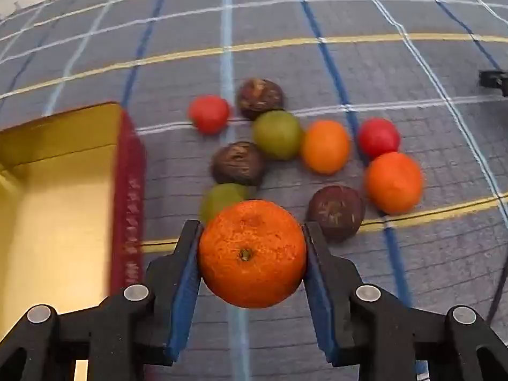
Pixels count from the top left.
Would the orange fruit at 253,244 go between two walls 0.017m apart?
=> no
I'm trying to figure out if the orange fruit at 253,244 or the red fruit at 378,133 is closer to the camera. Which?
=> the orange fruit
